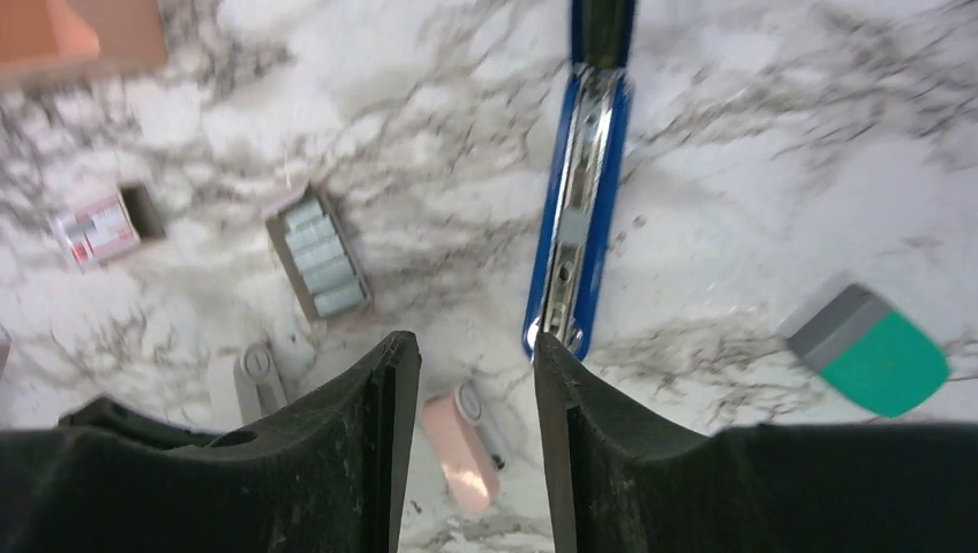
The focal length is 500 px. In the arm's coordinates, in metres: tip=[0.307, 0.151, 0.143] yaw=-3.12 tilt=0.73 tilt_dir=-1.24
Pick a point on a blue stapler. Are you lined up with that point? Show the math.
Blue stapler: pixel (562, 305)
Spot straight below the gripper: (542, 275)
Offset right in the image ≈ 0.014 m
Offset up in the image ≈ -0.010 m
Image right, in the arm's axes = (cos(yaw), sin(yaw)) = (cos(-3.12), sin(-3.12)) = (-1.000, -0.022)
Image up, in the arm's axes = (-sin(yaw), cos(yaw)) = (0.022, -1.000)
Move = offset right · image right + offset up · image up = 0.014 · (-1.000, -0.022) + (-0.010) · (0.022, -1.000) = (-0.014, 0.010) m
Goal = tip + move = (0.307, 0.151) + (-0.014, 0.010) = (0.293, 0.161) m
Length of the move = √((-0.014)² + 0.010²) = 0.017 m
Lined up (within 0.02 m)? 0.017 < 0.02, so yes
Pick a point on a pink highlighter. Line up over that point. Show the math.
Pink highlighter: pixel (453, 415)
Spot straight below the gripper: (542, 275)
Offset right in the image ≈ -0.044 m
Offset up in the image ≈ -0.075 m
Image right, in the arm's axes = (cos(yaw), sin(yaw)) = (cos(-3.12), sin(-3.12)) = (-1.000, -0.022)
Image up, in the arm's axes = (-sin(yaw), cos(yaw)) = (0.022, -1.000)
Move = offset right · image right + offset up · image up = -0.044 · (-1.000, -0.022) + (-0.075) · (0.022, -1.000) = (0.042, 0.076) m
Goal = tip + move = (0.307, 0.151) + (0.042, 0.076) = (0.349, 0.227) m
Length of the move = √(0.042² + 0.076²) = 0.087 m
Lined up before moving (within 0.02 m)? 0.087 ≥ 0.02, so no
